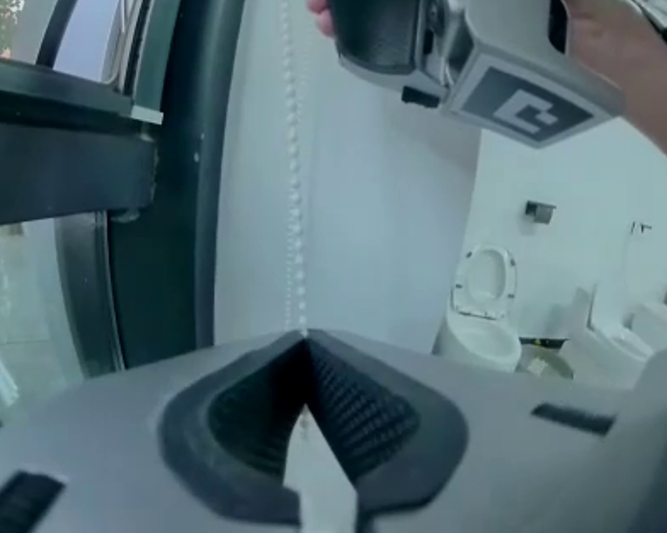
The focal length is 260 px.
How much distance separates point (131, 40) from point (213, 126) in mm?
103

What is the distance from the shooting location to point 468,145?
185mm

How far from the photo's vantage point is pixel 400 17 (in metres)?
0.08

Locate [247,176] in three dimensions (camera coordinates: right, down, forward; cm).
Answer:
(-8.0, -8.3, 21.9)

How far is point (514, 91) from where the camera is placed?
68 mm

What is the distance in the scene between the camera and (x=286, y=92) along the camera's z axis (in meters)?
0.19

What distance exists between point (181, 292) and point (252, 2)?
0.30 meters

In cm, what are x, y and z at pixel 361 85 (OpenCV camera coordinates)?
(2.7, -14.8, 17.9)

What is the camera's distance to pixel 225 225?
23.8cm

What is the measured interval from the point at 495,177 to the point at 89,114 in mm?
1950

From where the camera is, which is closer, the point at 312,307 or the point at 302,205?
the point at 302,205

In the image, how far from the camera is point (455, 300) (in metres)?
1.52

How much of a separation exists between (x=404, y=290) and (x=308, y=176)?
0.13 m

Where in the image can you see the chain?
(293, 114)

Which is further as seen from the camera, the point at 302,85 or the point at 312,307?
the point at 312,307

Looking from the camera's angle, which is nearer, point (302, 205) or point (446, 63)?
point (446, 63)

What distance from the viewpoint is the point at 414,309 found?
0.24 metres

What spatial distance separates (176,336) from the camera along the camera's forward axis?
0.26 meters
